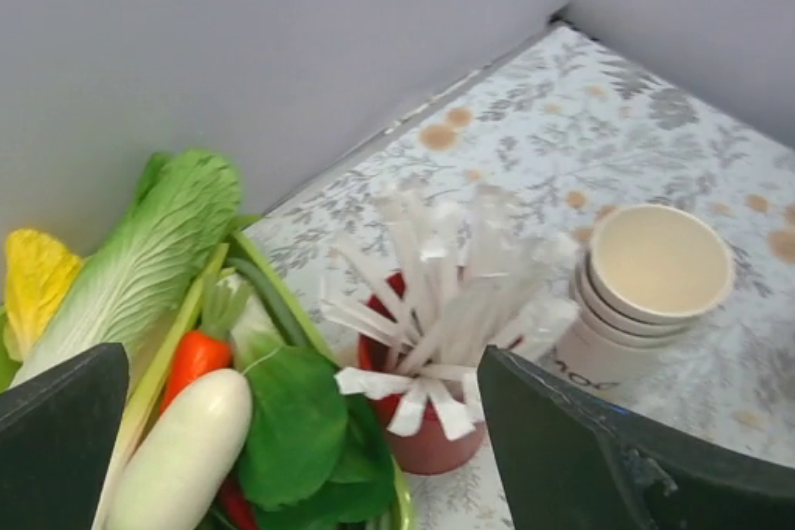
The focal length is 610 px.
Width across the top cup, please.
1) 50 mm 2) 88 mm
2) 88 mm
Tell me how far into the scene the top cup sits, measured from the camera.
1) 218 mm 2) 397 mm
2) 397 mm
